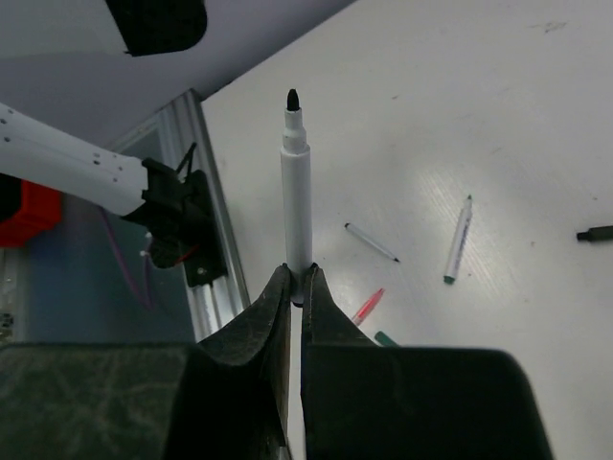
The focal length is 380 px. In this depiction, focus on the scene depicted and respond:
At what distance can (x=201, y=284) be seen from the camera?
1.890 ft

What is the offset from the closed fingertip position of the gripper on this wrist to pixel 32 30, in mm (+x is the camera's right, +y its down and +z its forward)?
(-190, -156, 110)

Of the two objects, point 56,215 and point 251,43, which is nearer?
point 251,43

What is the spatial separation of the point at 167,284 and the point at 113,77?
1.263 ft

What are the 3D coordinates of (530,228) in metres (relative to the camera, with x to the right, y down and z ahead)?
(0.247, 0.000, 0.428)

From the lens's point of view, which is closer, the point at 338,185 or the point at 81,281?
the point at 338,185

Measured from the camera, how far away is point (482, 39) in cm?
52.6

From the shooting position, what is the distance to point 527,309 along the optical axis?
405 millimetres

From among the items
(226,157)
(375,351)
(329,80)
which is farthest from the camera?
(226,157)

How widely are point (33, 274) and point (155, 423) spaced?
926 mm

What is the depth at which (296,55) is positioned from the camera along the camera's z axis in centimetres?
66.4

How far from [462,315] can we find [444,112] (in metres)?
0.273

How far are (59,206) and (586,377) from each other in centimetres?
92.0

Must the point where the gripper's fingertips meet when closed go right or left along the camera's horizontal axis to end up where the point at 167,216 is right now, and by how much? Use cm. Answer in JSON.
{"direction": "left", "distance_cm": 19.4}

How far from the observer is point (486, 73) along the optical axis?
1.665 feet

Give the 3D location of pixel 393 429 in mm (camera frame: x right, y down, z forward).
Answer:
(6, 16, 30)

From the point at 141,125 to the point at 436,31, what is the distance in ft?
1.909

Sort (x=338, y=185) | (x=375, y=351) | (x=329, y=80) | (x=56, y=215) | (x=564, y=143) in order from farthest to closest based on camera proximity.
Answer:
1. (x=56, y=215)
2. (x=329, y=80)
3. (x=338, y=185)
4. (x=564, y=143)
5. (x=375, y=351)

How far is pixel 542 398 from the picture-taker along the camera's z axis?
14.79 inches

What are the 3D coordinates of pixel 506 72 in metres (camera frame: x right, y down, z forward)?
(0.256, -0.207, 0.496)

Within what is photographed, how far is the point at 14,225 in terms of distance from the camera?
732mm

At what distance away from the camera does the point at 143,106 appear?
741mm

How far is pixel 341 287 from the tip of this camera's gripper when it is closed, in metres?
0.354

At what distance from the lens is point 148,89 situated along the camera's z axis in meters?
0.711

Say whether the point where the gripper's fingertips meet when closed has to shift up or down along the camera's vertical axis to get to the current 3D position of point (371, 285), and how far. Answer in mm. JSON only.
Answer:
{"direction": "down", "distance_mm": 54}

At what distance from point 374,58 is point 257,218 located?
1.024 feet

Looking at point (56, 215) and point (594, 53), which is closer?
point (594, 53)
